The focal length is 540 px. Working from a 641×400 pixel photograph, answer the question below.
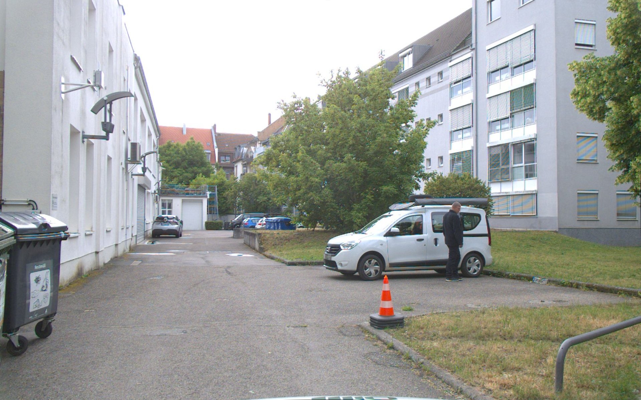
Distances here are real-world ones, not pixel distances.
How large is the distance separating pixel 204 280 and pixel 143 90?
19525 millimetres

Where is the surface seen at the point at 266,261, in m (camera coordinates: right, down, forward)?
(-2.29, 2.38, 20.93)

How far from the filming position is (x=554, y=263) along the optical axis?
56.2 ft

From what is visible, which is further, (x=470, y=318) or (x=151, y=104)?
(x=151, y=104)

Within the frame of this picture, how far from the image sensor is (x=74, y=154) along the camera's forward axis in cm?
1231

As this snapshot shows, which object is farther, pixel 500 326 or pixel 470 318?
pixel 470 318

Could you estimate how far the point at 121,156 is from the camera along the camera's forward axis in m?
19.6

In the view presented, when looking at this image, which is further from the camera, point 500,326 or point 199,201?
point 199,201

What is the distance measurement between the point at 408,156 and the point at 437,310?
15925 mm

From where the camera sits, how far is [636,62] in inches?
621

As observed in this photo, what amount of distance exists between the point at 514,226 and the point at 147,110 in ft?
79.6

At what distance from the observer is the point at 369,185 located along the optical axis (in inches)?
970

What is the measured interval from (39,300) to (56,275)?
474 mm

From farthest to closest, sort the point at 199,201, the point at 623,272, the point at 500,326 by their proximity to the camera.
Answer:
the point at 199,201 → the point at 623,272 → the point at 500,326

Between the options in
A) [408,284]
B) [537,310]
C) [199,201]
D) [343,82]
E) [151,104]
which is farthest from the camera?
[199,201]

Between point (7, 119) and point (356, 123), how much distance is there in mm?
16022

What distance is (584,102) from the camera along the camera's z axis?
16.1m

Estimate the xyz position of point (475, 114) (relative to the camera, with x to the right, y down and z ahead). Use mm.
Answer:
(10181, -5334, 36557)

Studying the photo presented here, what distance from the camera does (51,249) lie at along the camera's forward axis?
20.4ft

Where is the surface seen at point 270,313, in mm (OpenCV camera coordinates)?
(-832, 1702, 8202)

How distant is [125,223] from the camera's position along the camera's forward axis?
71.7 ft

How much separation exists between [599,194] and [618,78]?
53.0 ft

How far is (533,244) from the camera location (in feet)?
80.4
